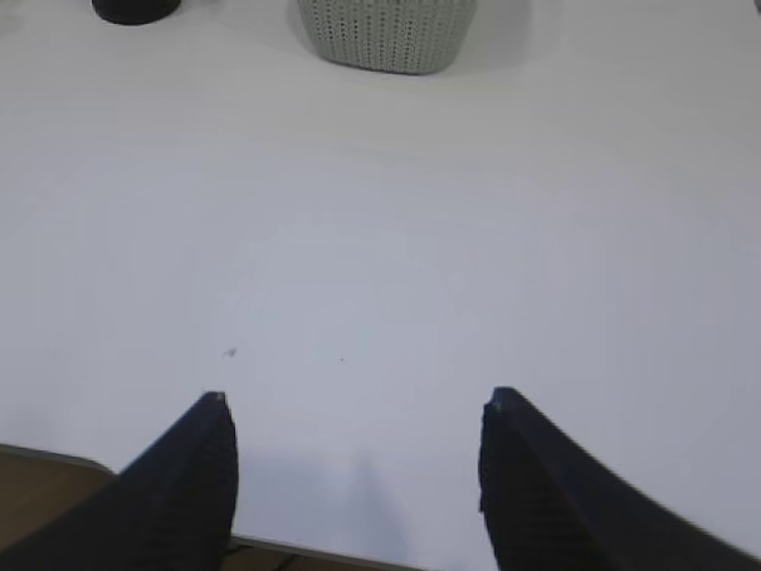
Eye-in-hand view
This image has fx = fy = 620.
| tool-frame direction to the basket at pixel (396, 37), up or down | Up. |
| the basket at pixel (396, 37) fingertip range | 0.419 m. |
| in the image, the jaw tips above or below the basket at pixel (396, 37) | Below. |
